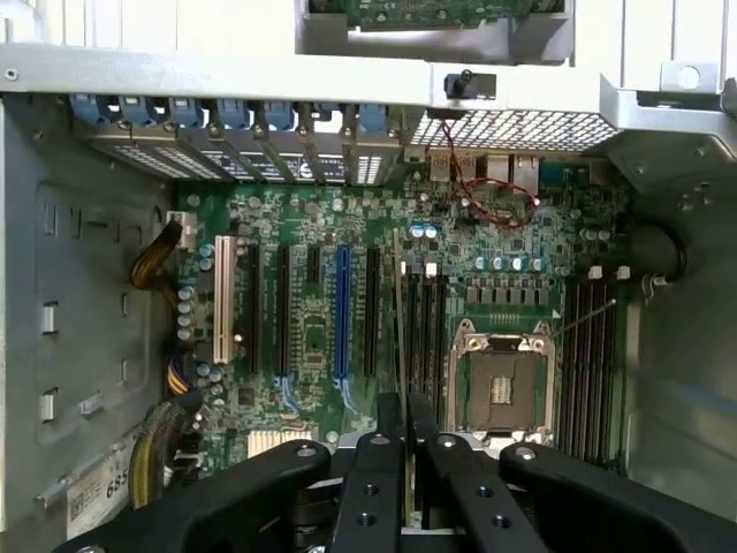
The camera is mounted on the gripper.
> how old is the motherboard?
can't tell from the photo
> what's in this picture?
an open metal computer case seen from above, with a green motherboard inside and a black gripper reaching in from the bottom edge.
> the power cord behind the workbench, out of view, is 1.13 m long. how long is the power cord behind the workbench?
1.13 m
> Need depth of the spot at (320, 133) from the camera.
roughly 21.1 cm
